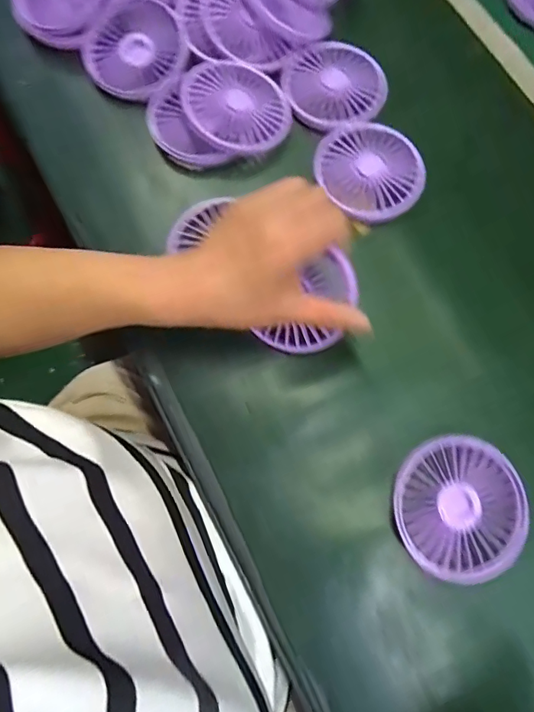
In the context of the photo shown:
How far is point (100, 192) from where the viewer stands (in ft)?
1.34

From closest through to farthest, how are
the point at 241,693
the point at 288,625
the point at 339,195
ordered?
the point at 241,693
the point at 288,625
the point at 339,195

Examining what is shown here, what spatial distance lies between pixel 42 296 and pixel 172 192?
0.15 meters

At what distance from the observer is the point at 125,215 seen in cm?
40.8

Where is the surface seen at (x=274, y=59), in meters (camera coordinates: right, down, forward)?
(0.007, -0.264, 0.414)

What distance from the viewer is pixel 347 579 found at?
1.035 feet

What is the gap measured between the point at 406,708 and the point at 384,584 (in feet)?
0.28

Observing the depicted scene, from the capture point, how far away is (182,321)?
317 mm

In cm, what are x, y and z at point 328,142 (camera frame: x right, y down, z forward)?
(5.2, -17.9, 38.9)

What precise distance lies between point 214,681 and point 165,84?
42.7cm

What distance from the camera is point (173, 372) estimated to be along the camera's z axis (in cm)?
37.6

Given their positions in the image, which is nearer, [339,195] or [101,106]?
[339,195]

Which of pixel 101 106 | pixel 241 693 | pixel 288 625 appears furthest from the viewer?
pixel 101 106

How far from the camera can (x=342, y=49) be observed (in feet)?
1.35

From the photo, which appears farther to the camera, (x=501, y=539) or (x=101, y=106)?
(x=101, y=106)

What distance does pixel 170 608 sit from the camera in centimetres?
22.7

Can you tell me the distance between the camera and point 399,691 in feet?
1.04

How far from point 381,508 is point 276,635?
0.11m

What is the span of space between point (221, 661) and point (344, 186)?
1.094 ft

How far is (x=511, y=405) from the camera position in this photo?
14.88 inches

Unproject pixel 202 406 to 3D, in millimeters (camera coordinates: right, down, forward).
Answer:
(-48, 39, 364)

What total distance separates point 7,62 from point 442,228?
433mm

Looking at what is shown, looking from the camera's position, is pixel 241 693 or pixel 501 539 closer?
pixel 241 693
